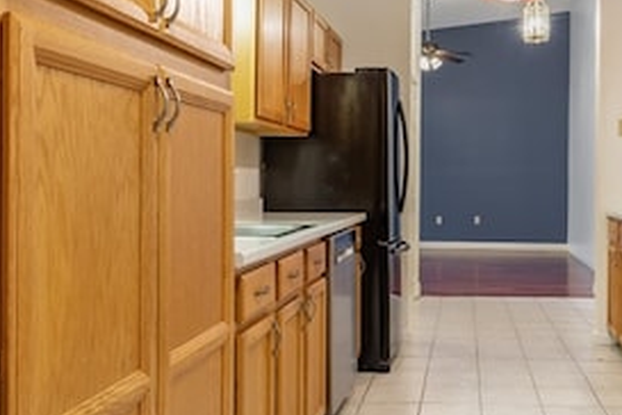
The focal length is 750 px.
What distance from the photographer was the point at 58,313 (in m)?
1.10

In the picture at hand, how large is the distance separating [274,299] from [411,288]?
3065 mm

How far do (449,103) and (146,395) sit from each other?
31.8 ft

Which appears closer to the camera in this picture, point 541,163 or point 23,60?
point 23,60

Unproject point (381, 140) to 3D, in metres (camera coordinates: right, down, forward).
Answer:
(0.39, -0.36, 4.00)

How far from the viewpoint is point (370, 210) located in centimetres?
399

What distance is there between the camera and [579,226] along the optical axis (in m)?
9.61

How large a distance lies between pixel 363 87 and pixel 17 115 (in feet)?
10.5

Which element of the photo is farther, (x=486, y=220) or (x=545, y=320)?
(x=486, y=220)

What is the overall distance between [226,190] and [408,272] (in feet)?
11.6

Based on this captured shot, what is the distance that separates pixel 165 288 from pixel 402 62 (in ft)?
13.1

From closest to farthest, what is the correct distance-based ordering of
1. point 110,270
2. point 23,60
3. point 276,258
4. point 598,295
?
point 23,60 → point 110,270 → point 276,258 → point 598,295

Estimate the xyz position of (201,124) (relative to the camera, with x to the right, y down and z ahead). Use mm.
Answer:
(-232, -182, 1657)

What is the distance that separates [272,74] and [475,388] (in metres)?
1.86

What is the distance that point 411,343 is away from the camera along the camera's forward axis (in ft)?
15.8

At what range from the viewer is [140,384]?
4.40ft

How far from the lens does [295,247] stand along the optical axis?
253 cm

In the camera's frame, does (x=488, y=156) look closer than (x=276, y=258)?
No

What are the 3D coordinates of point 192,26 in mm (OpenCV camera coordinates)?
(-244, -383, 1603)

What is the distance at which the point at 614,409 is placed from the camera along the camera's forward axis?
3.35 meters

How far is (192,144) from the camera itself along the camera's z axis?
1604mm

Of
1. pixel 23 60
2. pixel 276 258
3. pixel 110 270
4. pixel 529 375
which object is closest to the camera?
pixel 23 60

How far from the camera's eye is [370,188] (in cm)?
401
